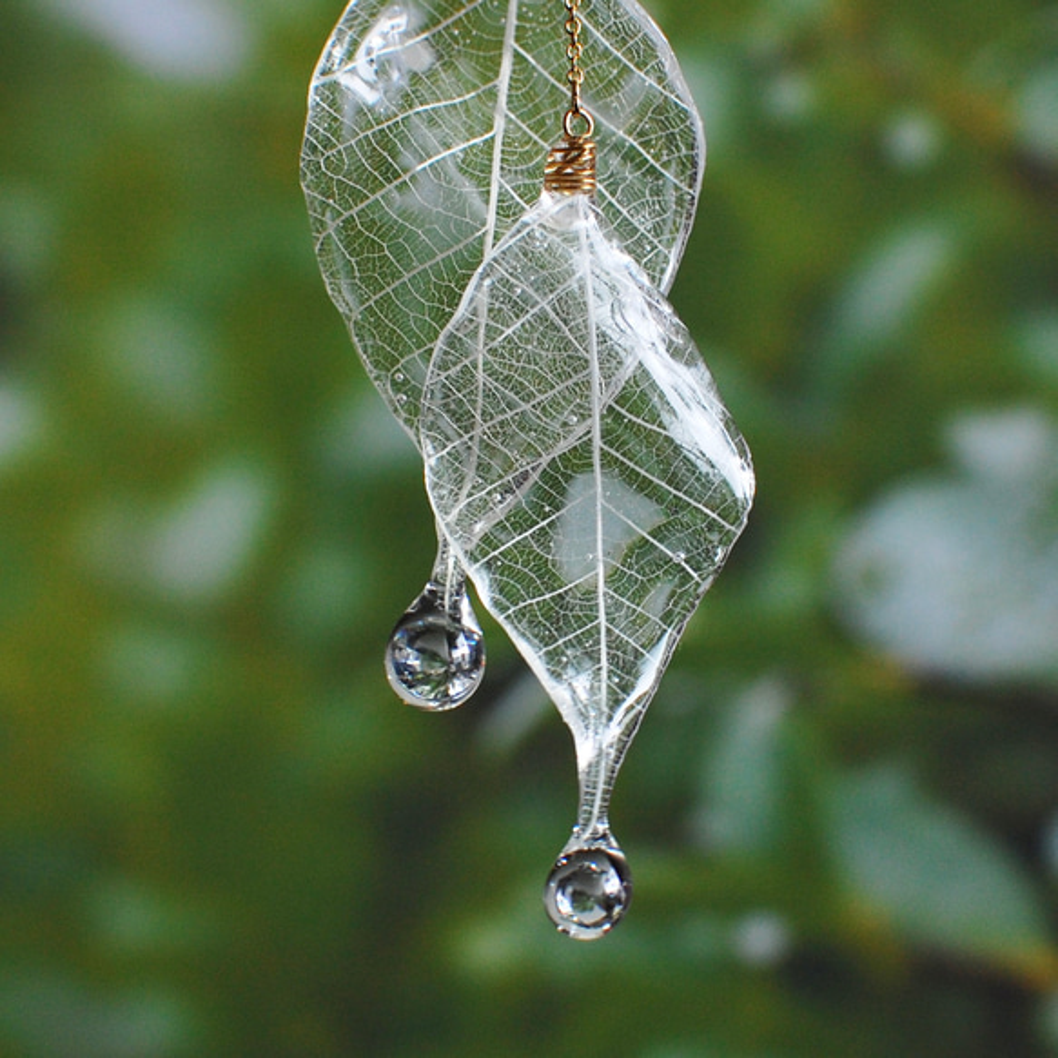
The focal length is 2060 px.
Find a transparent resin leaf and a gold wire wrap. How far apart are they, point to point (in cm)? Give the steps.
Transparent resin leaf: pixel (579, 472), depth ≈ 14.5 cm
Gold wire wrap: pixel (572, 166), depth ≈ 14.5 cm
Difference across the image ≈ 2.2 cm
Depth difference = 14.5 − 14.5 = 0.0 cm
Distance = √(difference across the image² + depth difference²) = √(2.2² + 0.0²) = 2.2 cm
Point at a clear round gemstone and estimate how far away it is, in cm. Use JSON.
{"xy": [436, 652], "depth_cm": 15.2}
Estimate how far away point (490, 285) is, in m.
0.145
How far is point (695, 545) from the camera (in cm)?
14.3
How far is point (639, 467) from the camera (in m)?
0.143
